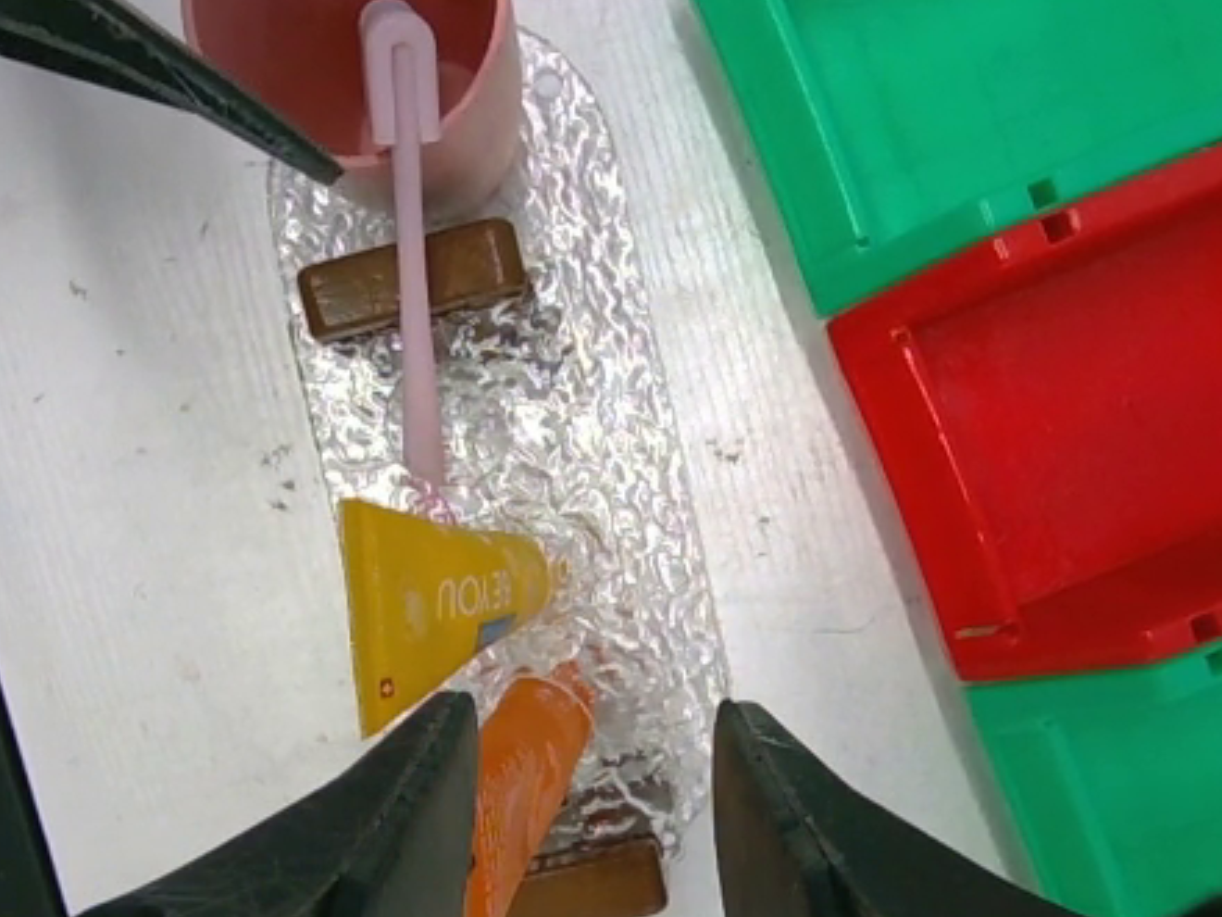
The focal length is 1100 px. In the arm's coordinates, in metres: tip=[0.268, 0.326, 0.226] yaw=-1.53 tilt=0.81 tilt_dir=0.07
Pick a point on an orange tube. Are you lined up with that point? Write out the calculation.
Orange tube: at (540, 729)
Where the gripper would land, going straight down: (616, 609)
Offset right in the image ≈ -0.017 m
Offset up in the image ≈ -0.021 m
Image right, in the arm's axes = (cos(yaw), sin(yaw)) = (cos(-1.53), sin(-1.53)) = (0.041, -0.999)
Image up, in the arm's axes = (-sin(yaw), cos(yaw)) = (0.999, 0.041)
Move = offset right * image right + offset up * image up = -0.017 * (0.041, -0.999) + (-0.021) * (0.999, 0.041) = (-0.022, 0.016) m
New position = tip + move = (0.268, 0.326) + (-0.022, 0.016) = (0.246, 0.342) m
Distance to move = sqrt((-0.022)^2 + 0.016^2) = 0.027 m
Lined up (within 0.02 m)? 0.027 >= 0.02, so no
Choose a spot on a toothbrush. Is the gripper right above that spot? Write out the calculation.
Toothbrush: at (398, 37)
Where the gripper would land, going straight down: (616, 609)
Offset right in the image ≈ -0.045 m
Offset up in the image ≈ 0.132 m
Image right, in the arm's axes = (cos(yaw), sin(yaw)) = (cos(-1.53), sin(-1.53)) = (0.041, -0.999)
Image up, in the arm's axes = (-sin(yaw), cos(yaw)) = (0.999, 0.041)
Move = offset right * image right + offset up * image up = -0.045 * (0.041, -0.999) + 0.132 * (0.999, 0.041) = (0.130, 0.050) m
New position = tip + move = (0.268, 0.326) + (0.130, 0.050) = (0.398, 0.376) m
Distance to move = sqrt(0.130^2 + 0.050^2) = 0.139 m
Lined up (within 0.02 m)? 0.139 >= 0.02, so no
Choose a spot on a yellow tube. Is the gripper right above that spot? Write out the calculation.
Yellow tube: at (434, 593)
Where the gripper would land, going straight down: (616, 609)
Offset right in the image ≈ -0.038 m
Offset up in the image ≈ 0.013 m
Image right, in the arm's axes = (cos(yaw), sin(yaw)) = (cos(-1.53), sin(-1.53)) = (0.041, -0.999)
Image up, in the arm's axes = (-sin(yaw), cos(yaw)) = (0.999, 0.041)
Move = offset right * image right + offset up * image up = -0.038 * (0.041, -0.999) + 0.013 * (0.999, 0.041) = (0.011, 0.038) m
New position = tip + move = (0.268, 0.326) + (0.011, 0.038) = (0.279, 0.364) m
Distance to move = sqrt(0.011^2 + 0.038^2) = 0.040 m
Lined up (within 0.02 m)? 0.040 >= 0.02, so no
